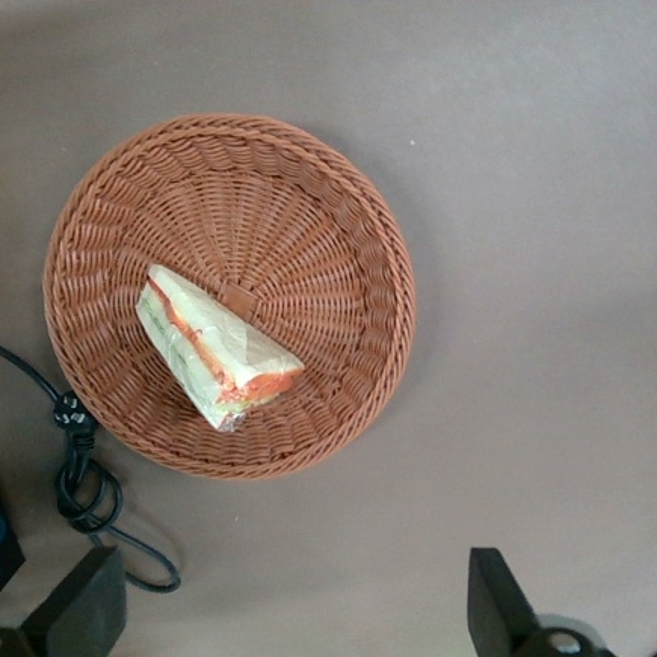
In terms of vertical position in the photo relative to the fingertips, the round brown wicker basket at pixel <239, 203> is further up.
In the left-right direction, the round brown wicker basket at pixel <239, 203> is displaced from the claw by 73 mm to the left.
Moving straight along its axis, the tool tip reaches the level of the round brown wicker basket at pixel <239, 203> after 346 mm.
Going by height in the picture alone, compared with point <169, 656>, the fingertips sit higher.
